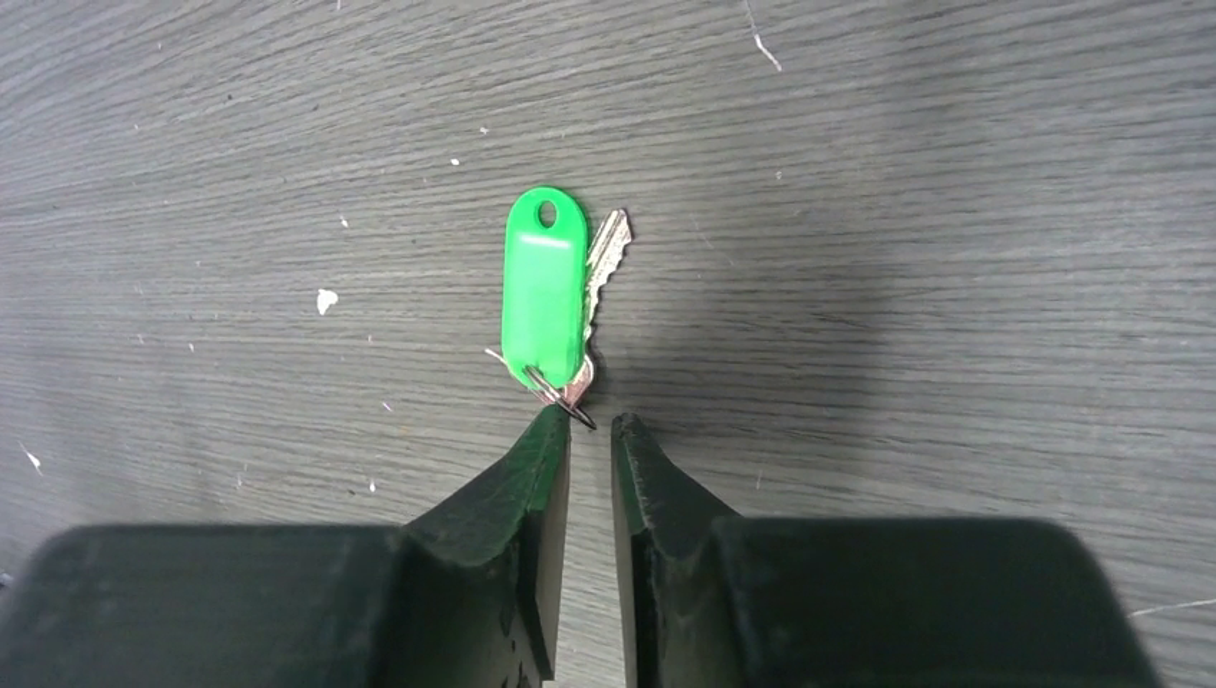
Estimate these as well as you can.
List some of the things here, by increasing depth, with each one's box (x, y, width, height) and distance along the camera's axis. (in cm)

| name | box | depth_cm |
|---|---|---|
| silver metal key | [486, 209, 146, 212] | 13.8 |
| green key tag | [500, 186, 88, 204] | 14.0 |

